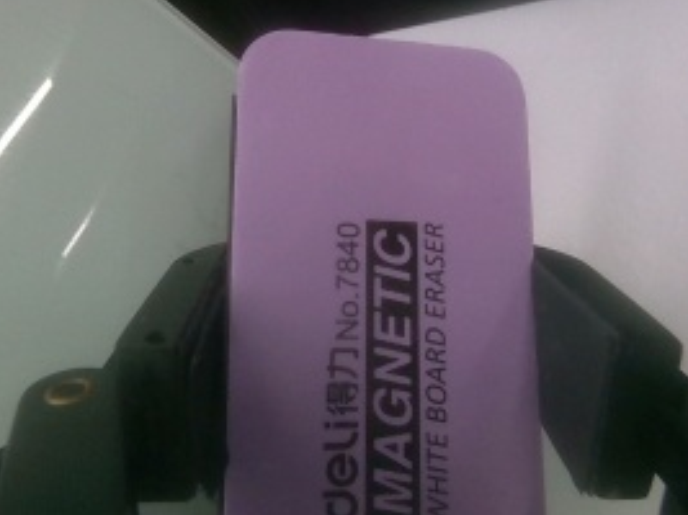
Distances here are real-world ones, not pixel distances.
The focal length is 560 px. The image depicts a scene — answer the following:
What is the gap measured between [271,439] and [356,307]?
21 millimetres

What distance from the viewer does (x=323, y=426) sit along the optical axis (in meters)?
0.08

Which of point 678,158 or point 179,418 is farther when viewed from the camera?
point 678,158

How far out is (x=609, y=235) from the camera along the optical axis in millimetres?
278

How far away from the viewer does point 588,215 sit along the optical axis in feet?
0.95

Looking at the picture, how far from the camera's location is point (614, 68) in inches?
13.31

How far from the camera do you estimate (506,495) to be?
0.269ft

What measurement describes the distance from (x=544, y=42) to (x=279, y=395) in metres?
0.38

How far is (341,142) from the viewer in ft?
0.27

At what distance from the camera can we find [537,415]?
0.08 meters

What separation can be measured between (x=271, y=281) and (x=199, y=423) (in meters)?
0.02

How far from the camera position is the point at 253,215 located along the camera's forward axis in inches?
3.15

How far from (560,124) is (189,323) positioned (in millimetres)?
314

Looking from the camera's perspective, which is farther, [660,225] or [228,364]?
[660,225]

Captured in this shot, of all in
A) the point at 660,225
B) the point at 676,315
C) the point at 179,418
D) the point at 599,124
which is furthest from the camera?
the point at 599,124

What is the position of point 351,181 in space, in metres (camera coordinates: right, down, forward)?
(0.001, -0.011, 0.082)

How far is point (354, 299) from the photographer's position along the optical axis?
80mm

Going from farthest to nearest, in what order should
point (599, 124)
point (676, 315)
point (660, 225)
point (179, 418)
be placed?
point (599, 124) > point (660, 225) > point (676, 315) > point (179, 418)

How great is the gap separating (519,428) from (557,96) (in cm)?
31.2

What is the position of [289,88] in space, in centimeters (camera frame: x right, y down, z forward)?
(-0.8, -2.5, 8.3)

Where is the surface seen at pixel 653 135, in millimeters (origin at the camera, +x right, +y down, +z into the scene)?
(162, -64, 299)

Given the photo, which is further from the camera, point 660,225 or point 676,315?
point 660,225
